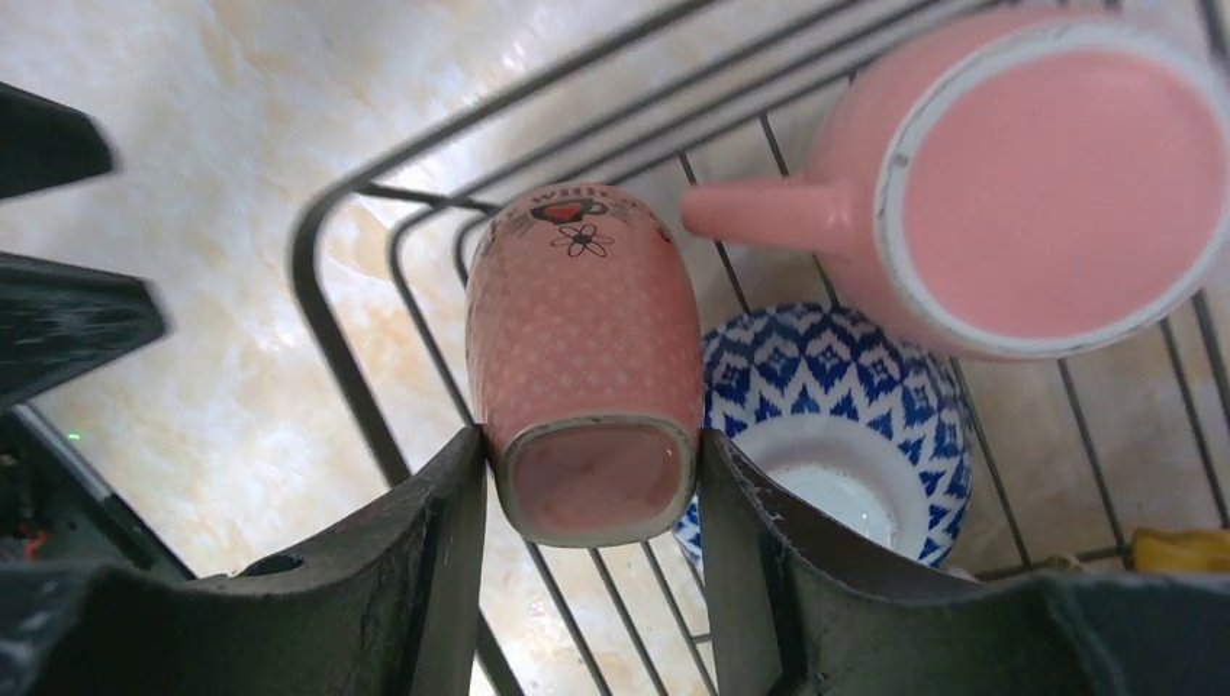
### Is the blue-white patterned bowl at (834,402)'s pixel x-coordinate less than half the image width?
no

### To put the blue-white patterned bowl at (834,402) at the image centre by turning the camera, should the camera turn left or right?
right

